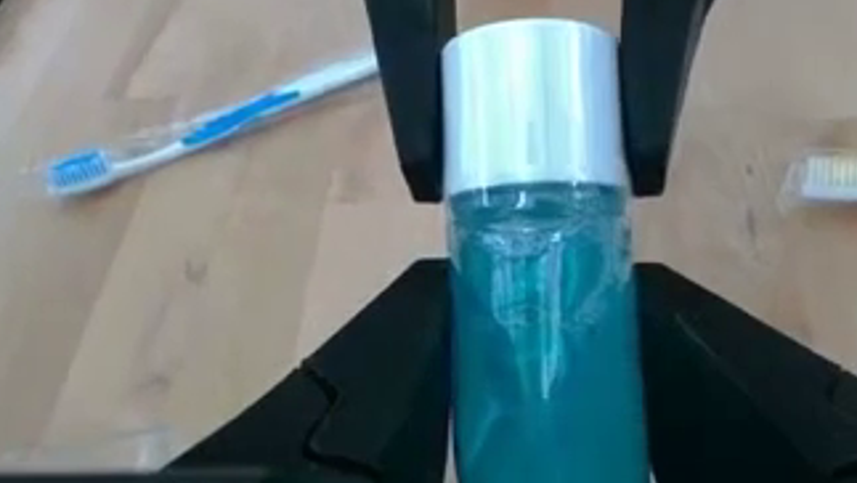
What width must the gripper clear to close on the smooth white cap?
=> 2.1 cm.
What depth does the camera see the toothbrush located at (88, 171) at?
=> 40.0 cm.
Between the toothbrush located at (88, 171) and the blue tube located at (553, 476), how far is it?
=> 36.3 cm.
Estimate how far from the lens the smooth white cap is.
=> 9.8 cm.
